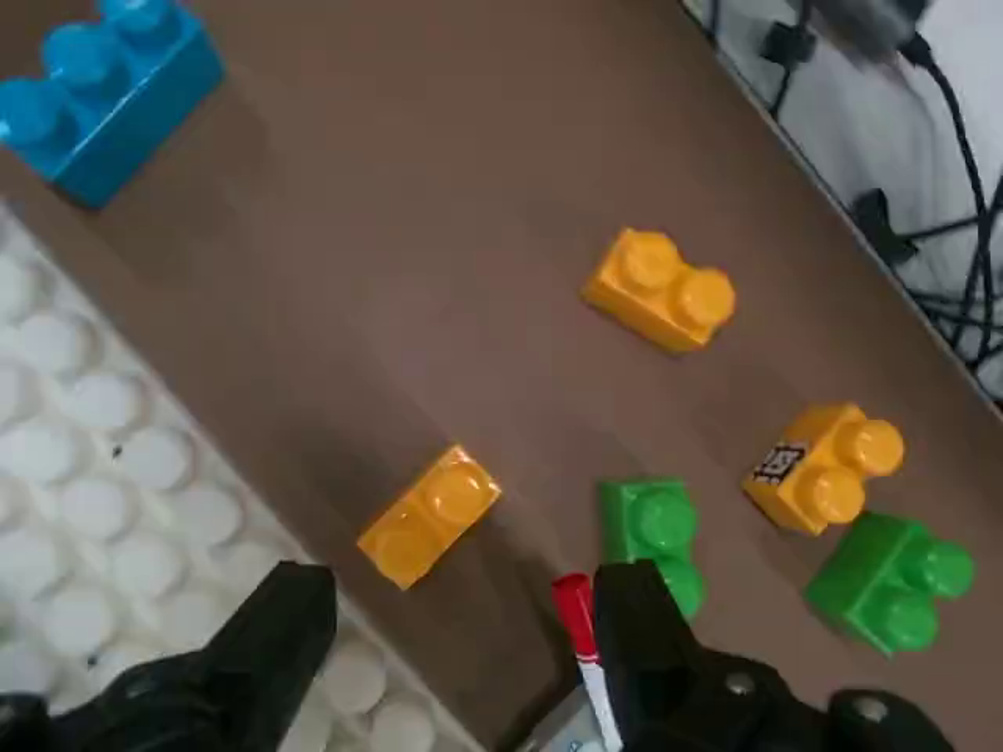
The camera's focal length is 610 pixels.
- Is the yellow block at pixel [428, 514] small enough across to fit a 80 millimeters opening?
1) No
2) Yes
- 2)
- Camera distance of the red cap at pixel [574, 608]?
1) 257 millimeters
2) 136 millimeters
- 1)
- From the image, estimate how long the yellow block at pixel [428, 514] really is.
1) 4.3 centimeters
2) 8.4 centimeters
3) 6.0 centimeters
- 3)
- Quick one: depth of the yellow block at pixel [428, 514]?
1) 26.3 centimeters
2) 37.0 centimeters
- 1)
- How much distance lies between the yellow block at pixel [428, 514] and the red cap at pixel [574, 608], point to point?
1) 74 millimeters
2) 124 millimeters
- 1)
